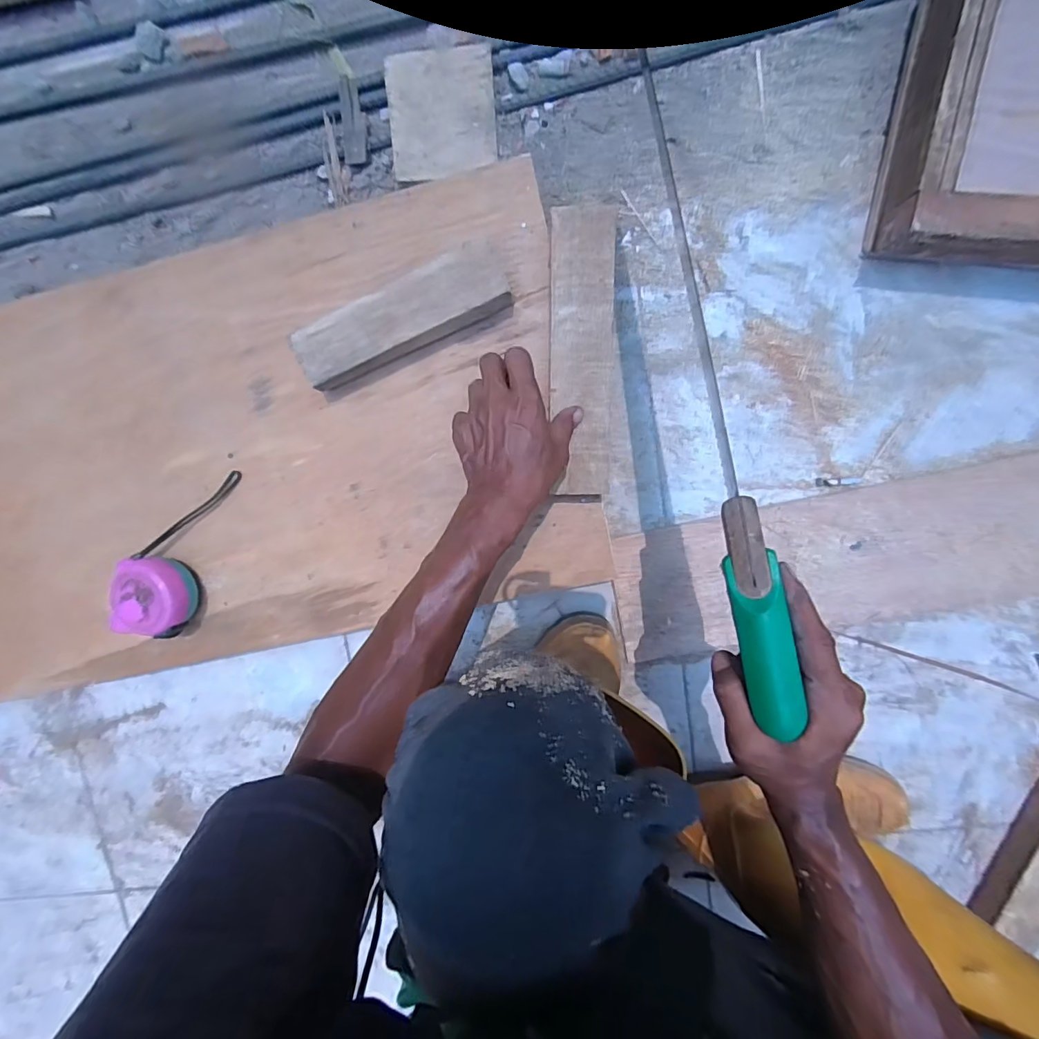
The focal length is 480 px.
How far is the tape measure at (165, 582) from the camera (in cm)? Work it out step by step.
Edge pixels: (231, 471), (179, 633)
Actual size ~ 17.5 cm
Apparent size = sqrt((231 - 179)**2 + (633 - 471)**2) = 170 px
Depth = focal length * actual size / apparent size = 480 * 17.5 / 170 = 49.4 cm
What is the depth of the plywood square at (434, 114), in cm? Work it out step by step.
Edge pixels: (441, 47), (441, 179)
Actual size ~ 13.1 cm
Apparent size = 179 - 47 = 132 px
Depth = focal length * actual size / apparent size = 480 * 13.1 / 132 = 47.6 cm
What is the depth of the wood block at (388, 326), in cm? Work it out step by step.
Edge pixels: (300, 368), (504, 267)
Actual size ~ 21.1 cm
Apparent size = sqrt((504 - 300)**2 + (368 - 267)**2) = 228 px
Depth = focal length * actual size / apparent size = 480 * 21.1 / 228 = 44.4 cm
